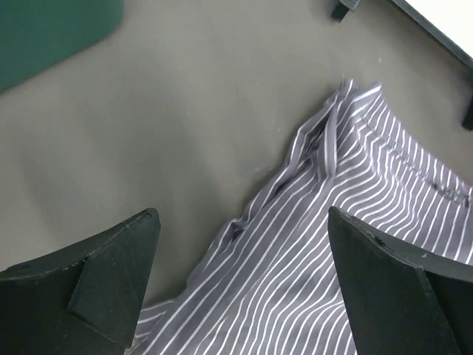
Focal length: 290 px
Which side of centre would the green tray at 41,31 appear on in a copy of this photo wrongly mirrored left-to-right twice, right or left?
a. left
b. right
a

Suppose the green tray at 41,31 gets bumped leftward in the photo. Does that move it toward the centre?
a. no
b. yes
a

